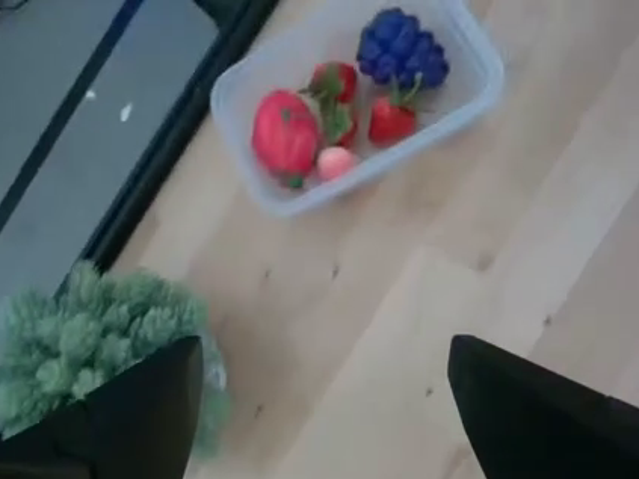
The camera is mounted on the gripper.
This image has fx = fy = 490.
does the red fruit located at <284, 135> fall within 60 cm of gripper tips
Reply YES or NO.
YES
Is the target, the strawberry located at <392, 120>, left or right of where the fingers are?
right
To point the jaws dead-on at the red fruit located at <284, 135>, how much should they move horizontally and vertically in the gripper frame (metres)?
left by 0.011 m; up by 0.033 m
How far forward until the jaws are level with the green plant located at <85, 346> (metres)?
0.125 m
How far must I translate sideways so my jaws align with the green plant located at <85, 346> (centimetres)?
left by 11.2 cm
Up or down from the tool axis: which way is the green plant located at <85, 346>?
down
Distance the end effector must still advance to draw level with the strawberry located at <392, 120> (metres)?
0.245 m
